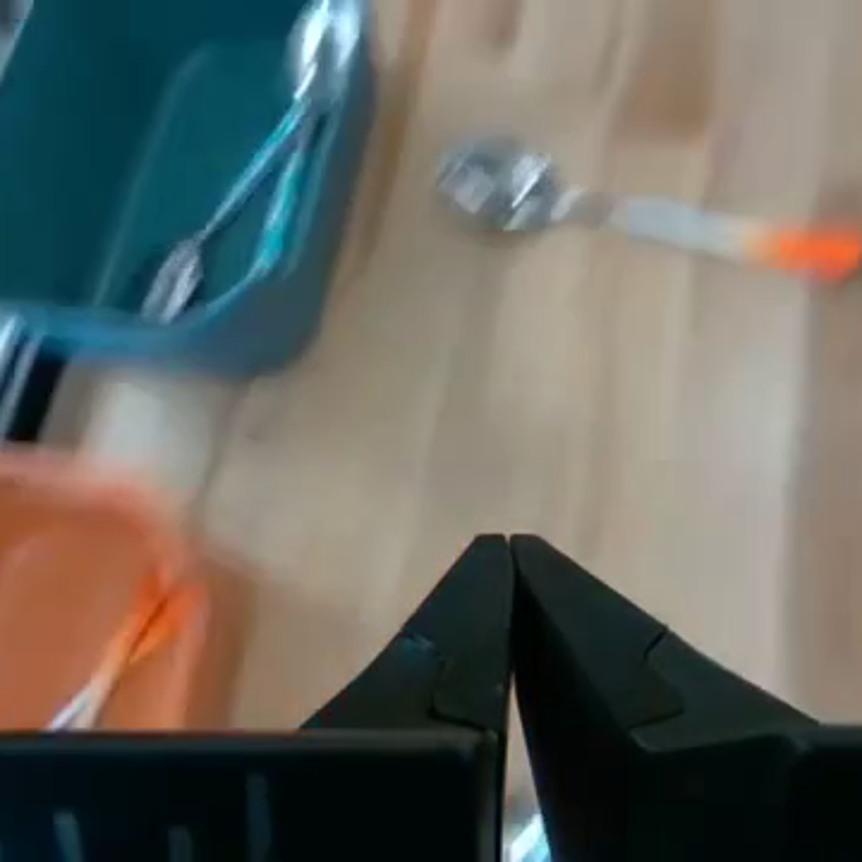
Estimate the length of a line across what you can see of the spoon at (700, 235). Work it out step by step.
True span ≈ 16.4 cm
Edges: (440, 168), (848, 274)
Apparent span = √((848 - 440)² + (274 - 168)²) = 422 px
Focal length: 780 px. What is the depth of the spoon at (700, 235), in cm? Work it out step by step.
Depth = focal length · true span / apparent span = 780 · 16.4 / 422 = 30.3 cm
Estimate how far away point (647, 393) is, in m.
0.30
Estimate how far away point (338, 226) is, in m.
0.34
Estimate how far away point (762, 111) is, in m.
0.32
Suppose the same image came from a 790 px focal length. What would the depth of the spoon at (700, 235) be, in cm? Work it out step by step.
Depth = focal length · true span / apparent span = 790 · 16.4 / 422 = 30.7 cm
